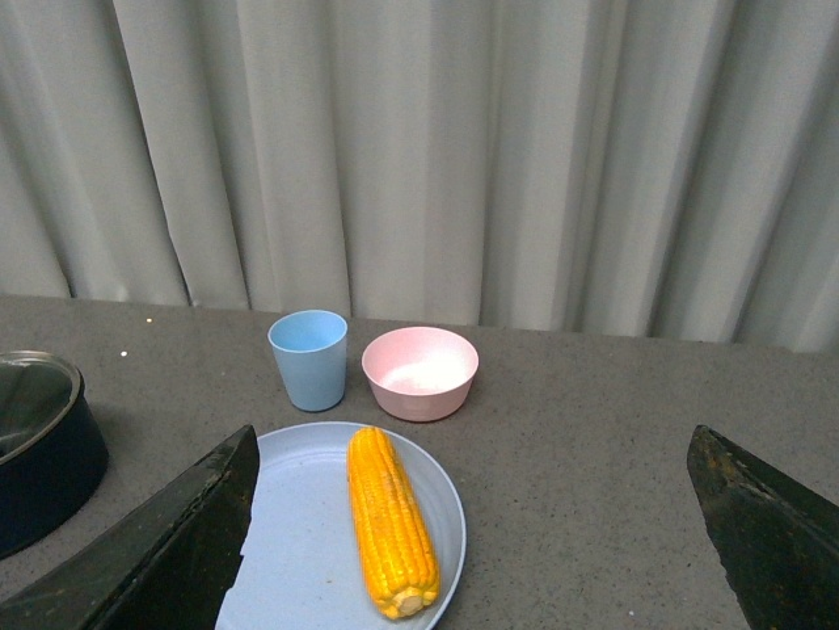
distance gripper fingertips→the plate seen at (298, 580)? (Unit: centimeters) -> About 33.4 cm
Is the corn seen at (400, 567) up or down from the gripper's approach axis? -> Down
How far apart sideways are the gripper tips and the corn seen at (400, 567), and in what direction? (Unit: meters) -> 0.021 m to the left
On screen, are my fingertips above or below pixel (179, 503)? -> Above
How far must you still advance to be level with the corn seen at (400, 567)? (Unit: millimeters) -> About 134 mm
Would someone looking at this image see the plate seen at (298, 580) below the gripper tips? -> Yes
